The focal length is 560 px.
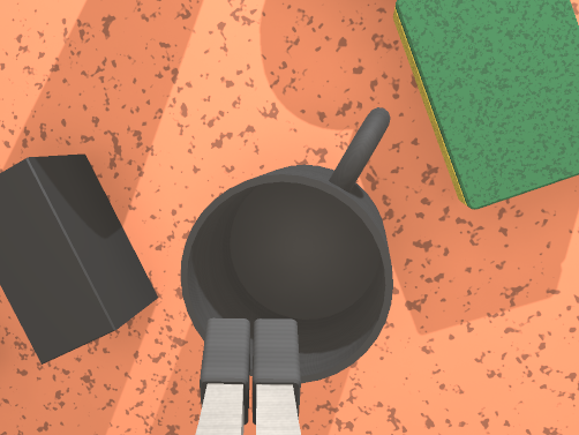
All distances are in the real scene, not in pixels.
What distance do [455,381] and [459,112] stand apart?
5.64 inches

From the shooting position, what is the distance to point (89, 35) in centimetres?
30.6

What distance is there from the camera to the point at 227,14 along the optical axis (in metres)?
0.295

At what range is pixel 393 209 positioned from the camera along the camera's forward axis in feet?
0.976

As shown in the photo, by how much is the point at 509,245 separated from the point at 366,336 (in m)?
0.106

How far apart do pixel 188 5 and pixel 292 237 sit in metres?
0.136

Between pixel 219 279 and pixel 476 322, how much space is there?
13.6 centimetres

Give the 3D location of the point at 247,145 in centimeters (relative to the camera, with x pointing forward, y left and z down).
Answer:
(30.3, 2.3, -3.9)

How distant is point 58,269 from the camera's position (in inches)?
10.44

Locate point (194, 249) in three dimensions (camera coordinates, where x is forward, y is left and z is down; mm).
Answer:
(238, 41, 14)

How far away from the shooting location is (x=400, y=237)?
0.981ft

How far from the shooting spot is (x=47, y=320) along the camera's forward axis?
270 millimetres

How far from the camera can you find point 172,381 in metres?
0.329

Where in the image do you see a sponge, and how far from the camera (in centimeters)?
(506, 75), 25.2 centimeters

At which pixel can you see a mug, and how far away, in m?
(298, 257), 0.304 m

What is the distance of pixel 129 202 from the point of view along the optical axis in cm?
31.7

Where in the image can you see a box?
(58, 252)
